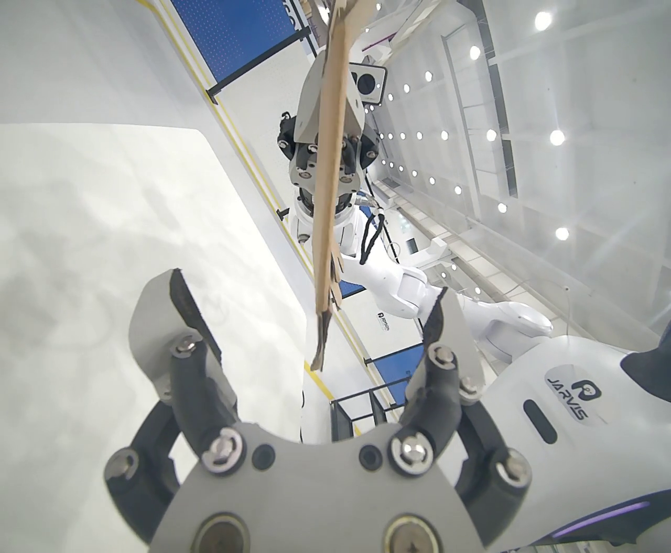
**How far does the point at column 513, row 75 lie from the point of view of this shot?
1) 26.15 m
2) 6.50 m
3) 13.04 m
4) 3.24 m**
4) 3.24 m

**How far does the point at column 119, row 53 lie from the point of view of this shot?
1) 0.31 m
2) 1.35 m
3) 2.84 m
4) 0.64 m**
2) 1.35 m

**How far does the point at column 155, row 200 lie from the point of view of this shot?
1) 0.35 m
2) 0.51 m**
1) 0.35 m

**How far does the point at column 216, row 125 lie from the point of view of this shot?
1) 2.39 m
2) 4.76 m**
1) 2.39 m

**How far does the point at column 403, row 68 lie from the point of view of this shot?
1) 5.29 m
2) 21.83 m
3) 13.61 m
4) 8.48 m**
1) 5.29 m

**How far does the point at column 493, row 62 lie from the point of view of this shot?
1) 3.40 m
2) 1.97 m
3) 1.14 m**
1) 3.40 m

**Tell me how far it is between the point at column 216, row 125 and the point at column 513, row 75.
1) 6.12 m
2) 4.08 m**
2) 4.08 m

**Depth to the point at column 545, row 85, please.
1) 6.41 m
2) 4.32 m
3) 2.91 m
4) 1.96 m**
3) 2.91 m

